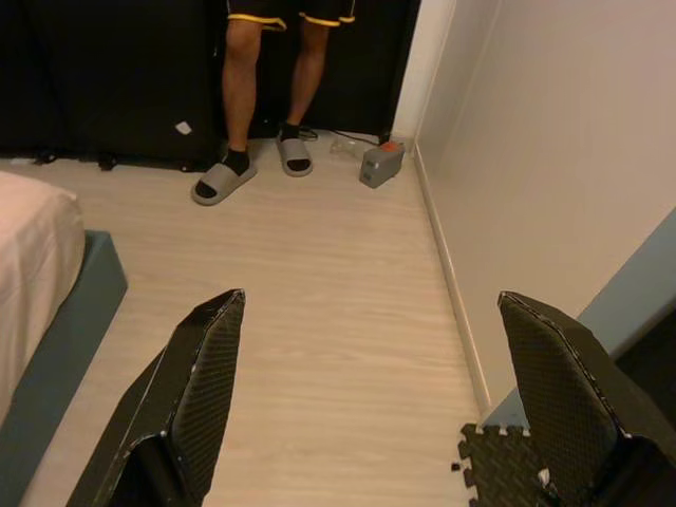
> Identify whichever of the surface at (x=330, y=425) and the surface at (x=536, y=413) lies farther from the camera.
The surface at (x=330, y=425).
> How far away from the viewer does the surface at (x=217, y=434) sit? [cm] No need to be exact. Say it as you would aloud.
Nine centimetres.
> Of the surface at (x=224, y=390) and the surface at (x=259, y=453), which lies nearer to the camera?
The surface at (x=224, y=390).
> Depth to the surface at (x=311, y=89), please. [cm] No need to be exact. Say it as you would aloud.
One hundred forty-eight centimetres.
